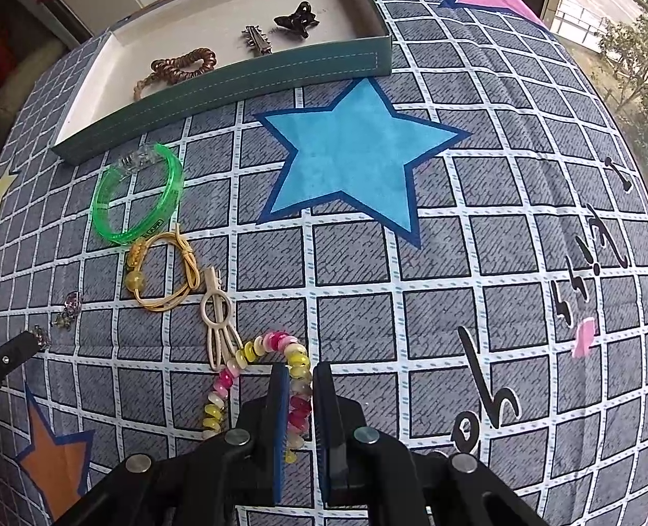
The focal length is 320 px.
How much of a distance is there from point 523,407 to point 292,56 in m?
0.245

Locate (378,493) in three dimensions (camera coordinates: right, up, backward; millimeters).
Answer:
(12, -46, -52)

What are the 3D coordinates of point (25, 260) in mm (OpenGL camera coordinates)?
(-286, 12, -211)

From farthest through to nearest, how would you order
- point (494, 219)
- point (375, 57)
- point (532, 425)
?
point (375, 57) → point (494, 219) → point (532, 425)

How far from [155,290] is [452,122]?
21.6 centimetres

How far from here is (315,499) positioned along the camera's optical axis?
0.131 metres

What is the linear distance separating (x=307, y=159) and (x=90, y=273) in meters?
0.174

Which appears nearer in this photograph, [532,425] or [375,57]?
[532,425]

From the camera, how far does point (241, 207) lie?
0.602 feet

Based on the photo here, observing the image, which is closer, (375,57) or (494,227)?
(494,227)

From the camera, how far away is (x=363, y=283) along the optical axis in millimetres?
161

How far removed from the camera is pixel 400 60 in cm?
20.5

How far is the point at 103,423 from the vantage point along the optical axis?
0.512 feet

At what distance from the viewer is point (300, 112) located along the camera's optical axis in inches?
7.85

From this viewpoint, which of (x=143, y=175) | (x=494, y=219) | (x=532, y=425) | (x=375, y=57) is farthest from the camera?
(x=143, y=175)

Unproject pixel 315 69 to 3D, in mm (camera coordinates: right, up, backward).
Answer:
(-3, 133, -191)

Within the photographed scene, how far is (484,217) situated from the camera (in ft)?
0.533

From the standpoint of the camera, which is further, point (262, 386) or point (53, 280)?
point (53, 280)

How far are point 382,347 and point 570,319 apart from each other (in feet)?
0.366

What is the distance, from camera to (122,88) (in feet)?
0.814

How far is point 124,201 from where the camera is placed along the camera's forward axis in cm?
20.2

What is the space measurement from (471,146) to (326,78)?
0.108 meters

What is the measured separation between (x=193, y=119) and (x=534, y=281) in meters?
0.253
